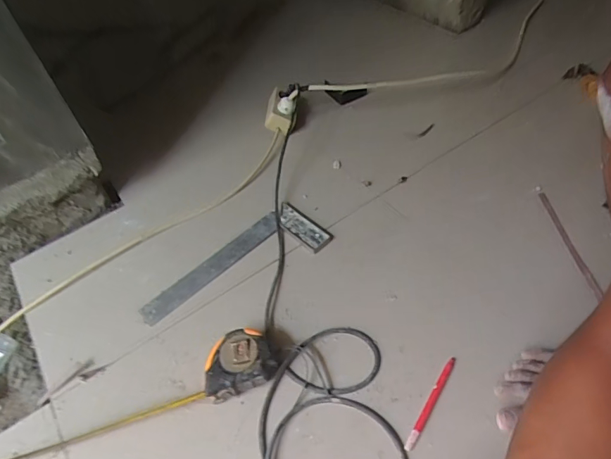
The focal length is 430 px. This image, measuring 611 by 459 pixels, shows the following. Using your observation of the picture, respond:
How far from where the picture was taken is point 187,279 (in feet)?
2.284

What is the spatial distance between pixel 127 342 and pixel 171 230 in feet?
0.691

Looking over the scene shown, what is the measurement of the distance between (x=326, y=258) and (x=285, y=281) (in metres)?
0.078

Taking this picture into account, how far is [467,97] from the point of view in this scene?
0.982 meters

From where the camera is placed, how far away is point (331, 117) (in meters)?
0.988

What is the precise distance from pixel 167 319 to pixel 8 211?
1.031ft

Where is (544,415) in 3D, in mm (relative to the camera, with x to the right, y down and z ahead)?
(165, 128, 299)

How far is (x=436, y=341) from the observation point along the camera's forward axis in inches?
23.38

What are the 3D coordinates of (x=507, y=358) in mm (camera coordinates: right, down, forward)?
(264, 169, 567)

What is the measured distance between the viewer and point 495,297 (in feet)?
2.080

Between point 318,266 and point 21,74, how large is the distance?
50.3cm

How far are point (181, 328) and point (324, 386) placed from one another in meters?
0.235

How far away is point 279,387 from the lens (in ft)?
1.879

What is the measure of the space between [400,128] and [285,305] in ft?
1.581

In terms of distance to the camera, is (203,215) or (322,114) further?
(322,114)

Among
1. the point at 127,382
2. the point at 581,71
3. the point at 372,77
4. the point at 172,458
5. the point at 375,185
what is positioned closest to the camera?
the point at 172,458

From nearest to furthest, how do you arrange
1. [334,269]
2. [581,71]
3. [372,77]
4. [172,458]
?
[172,458] < [334,269] < [581,71] < [372,77]

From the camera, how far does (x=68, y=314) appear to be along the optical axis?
2.225ft

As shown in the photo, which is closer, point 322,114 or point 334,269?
point 334,269

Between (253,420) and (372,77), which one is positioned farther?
(372,77)

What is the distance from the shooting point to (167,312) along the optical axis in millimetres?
669

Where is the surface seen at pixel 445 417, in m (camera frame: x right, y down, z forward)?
(0.171, 0.231, 0.532)

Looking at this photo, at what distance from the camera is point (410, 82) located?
0.913m
